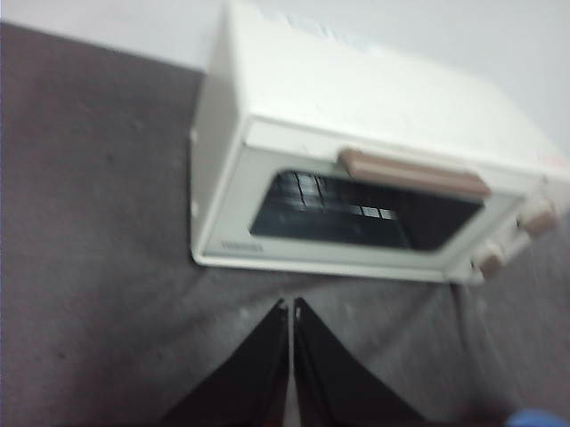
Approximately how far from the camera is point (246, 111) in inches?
10.75

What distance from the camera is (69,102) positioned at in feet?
1.703

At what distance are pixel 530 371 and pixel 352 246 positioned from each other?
0.278 metres

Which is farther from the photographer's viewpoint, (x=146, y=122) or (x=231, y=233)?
(x=146, y=122)

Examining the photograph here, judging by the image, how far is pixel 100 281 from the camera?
36.9 cm

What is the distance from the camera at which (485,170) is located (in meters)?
0.366

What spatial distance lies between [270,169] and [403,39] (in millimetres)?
477

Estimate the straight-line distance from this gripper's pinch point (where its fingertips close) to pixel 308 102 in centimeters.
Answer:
21.3

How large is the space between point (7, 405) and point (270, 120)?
0.271m

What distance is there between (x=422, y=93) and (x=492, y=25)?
1.252ft

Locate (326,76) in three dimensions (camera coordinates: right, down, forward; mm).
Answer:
(30, -119, 350)

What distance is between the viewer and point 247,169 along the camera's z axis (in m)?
0.315

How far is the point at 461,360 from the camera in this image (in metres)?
0.460

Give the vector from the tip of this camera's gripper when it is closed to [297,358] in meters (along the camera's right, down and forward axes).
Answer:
(0.000, 0.006, -0.025)

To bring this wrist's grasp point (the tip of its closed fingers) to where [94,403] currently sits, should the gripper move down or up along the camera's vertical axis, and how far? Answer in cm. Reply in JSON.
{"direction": "down", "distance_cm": 11.2}

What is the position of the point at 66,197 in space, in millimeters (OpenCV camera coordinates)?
(-231, -17, 417)

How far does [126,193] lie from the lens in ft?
1.473

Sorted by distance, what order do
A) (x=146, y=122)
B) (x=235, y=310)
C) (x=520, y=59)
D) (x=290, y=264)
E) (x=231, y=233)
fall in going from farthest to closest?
(x=520, y=59) → (x=146, y=122) → (x=290, y=264) → (x=235, y=310) → (x=231, y=233)

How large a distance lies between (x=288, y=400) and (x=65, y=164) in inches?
13.44

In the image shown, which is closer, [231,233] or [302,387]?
[302,387]

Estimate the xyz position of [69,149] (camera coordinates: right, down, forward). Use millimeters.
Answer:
(-253, -73, 464)

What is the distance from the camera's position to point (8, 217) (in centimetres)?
37.9

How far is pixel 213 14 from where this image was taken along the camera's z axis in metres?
0.634

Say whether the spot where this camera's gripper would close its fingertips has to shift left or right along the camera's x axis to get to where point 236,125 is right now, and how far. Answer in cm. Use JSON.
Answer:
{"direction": "left", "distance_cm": 4.0}

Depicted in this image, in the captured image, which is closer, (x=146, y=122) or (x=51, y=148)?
(x=51, y=148)

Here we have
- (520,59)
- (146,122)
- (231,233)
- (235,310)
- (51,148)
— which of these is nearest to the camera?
(231,233)

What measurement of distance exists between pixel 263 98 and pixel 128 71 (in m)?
0.422
